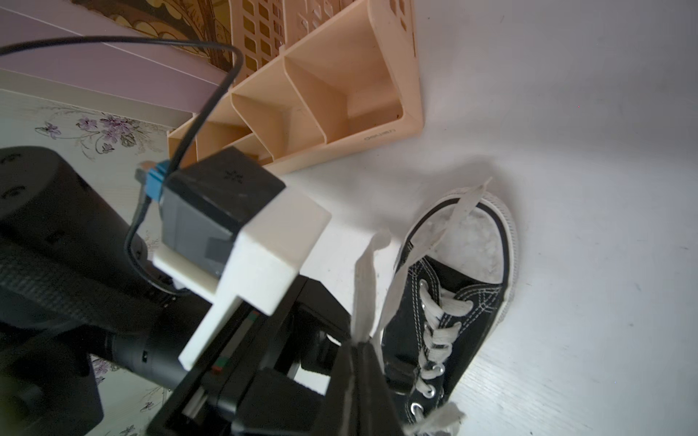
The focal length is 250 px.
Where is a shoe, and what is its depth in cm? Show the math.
Location: (459, 283)
Endpoints: (428, 415), (472, 187)
Size in the image = sqrt((472 - 428)**2 + (415 - 187)**2) = 232 px
True size ~ 15.6 cm
Distance from the camera = focal length * true size / size in the image = 250 * 15.6 / 232 = 16.8 cm
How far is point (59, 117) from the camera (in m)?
0.415
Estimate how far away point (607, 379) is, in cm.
16.2
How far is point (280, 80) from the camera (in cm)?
23.4
